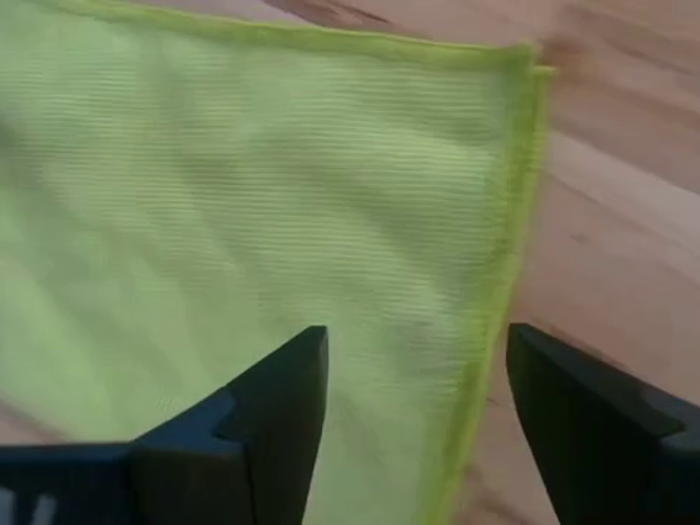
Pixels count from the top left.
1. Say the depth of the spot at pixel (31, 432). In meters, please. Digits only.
0.189
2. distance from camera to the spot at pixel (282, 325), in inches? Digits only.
5.8
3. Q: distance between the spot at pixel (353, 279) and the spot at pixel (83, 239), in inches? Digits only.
4.1
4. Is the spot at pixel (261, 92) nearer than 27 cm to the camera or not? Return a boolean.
True
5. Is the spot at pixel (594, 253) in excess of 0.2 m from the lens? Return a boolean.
False
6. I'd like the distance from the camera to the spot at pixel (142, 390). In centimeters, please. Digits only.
16.9
